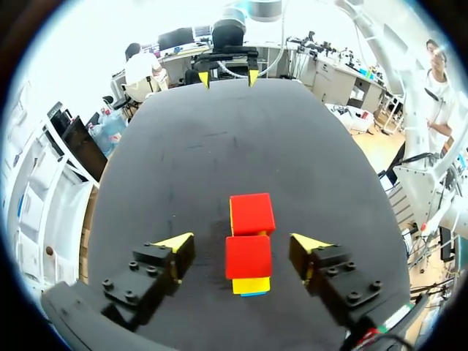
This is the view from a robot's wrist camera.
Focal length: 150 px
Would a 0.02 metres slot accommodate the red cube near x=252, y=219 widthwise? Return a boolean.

False

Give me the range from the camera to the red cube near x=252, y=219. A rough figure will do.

Approximately 0.11 metres

